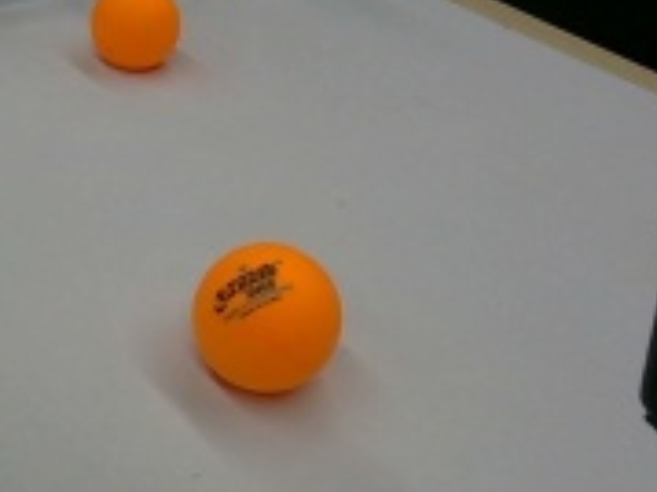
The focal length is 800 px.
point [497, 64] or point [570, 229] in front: point [570, 229]
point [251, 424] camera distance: 21.2 cm
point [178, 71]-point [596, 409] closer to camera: point [596, 409]
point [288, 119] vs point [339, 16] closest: point [288, 119]
